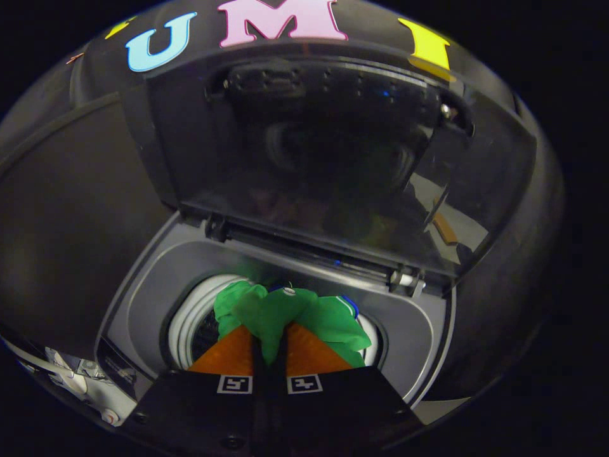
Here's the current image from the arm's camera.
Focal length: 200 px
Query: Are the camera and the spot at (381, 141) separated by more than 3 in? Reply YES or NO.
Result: YES
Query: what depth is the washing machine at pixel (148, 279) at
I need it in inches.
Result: about 7.9 in
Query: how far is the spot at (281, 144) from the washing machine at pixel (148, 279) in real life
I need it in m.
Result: about 0.248 m
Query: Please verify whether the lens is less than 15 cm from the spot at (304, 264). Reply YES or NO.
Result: NO
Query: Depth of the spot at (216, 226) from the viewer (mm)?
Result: about 258 mm
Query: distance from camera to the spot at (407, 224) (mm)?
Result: about 202 mm
